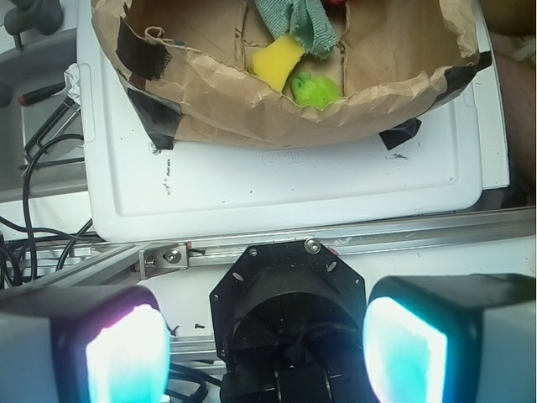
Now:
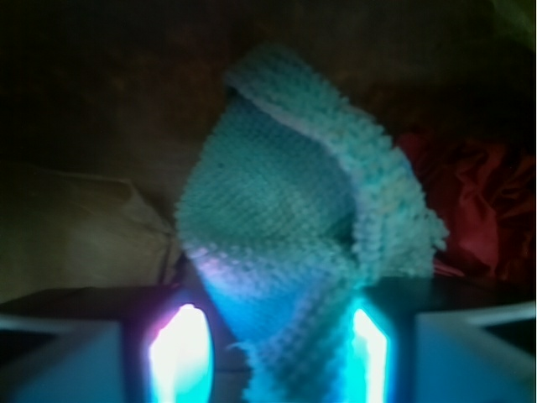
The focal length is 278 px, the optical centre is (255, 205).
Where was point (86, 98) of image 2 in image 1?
out of view
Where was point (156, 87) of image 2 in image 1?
out of view
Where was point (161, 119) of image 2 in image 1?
out of view
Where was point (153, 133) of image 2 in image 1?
out of view
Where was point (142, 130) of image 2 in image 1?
out of view
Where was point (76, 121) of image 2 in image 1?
out of view
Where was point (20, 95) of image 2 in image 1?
out of view
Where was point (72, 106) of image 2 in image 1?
out of view
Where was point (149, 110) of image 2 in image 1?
out of view
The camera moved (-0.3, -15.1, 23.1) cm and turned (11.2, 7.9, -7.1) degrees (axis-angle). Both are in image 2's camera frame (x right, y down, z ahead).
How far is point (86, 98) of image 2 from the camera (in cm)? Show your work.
Match in image 1: out of view, so can't triangulate
Depth by eye ≈ 7.8 cm
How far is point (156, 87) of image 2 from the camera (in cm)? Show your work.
Match in image 1: out of view, so can't triangulate
Depth by eye ≈ 7.9 cm
